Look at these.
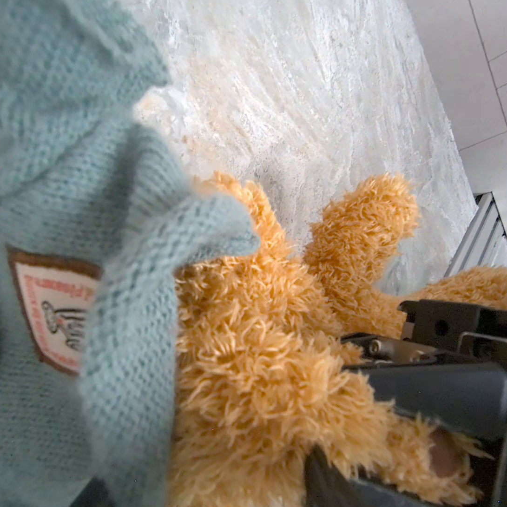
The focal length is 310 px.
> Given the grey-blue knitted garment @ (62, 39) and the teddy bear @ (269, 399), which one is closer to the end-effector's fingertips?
the teddy bear
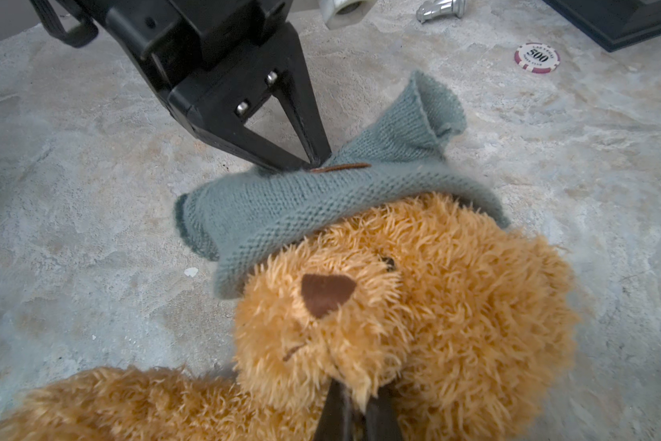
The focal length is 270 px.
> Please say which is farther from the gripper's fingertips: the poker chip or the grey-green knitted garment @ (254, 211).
the poker chip
